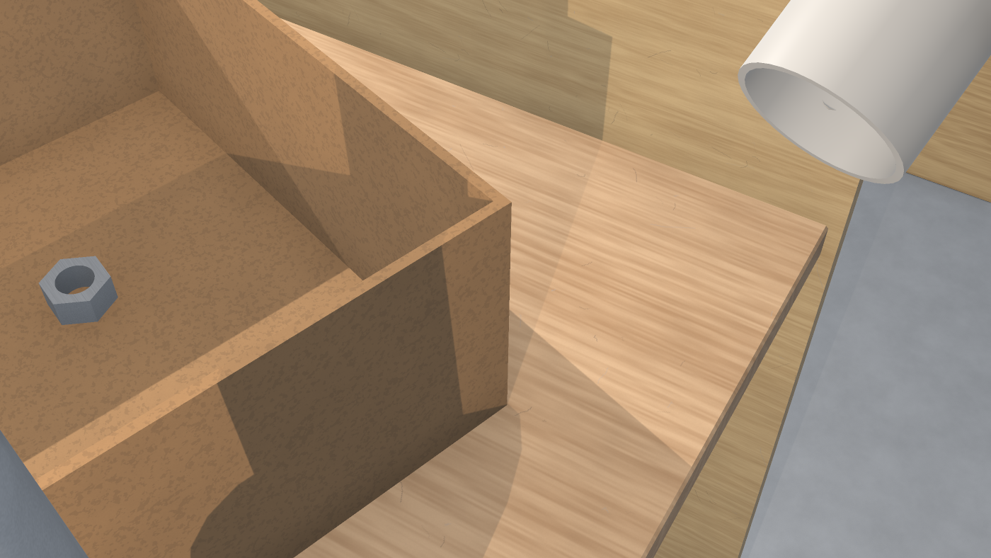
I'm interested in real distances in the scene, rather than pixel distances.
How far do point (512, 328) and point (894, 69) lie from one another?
0.396 m

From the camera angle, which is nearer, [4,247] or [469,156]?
[4,247]

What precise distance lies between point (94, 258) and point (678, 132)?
0.402 metres

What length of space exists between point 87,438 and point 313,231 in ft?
0.662

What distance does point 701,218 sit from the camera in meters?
0.814

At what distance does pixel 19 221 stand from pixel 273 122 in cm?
20.1

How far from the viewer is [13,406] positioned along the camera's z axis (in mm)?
701

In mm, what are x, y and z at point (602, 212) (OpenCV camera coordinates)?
(75, -47, 818)

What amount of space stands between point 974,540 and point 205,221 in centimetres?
112.9

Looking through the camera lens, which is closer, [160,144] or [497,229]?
[497,229]

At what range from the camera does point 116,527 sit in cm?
51.6

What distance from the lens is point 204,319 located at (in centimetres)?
74.6

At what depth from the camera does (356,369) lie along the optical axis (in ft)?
1.879

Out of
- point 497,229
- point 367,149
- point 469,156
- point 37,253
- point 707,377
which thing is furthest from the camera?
point 469,156

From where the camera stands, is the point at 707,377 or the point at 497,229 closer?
the point at 497,229

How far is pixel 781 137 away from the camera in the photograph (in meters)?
0.780

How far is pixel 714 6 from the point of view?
74.0 cm

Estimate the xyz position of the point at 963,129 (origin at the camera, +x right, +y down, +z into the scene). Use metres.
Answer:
(0.734, -0.235, 1.845)

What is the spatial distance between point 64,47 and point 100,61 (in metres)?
0.031

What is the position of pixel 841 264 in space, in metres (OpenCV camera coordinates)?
(0.536, -0.022, 1.818)

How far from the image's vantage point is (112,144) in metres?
0.858

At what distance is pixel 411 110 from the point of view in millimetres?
890

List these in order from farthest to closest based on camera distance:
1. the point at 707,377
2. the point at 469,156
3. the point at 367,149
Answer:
the point at 469,156 > the point at 707,377 > the point at 367,149
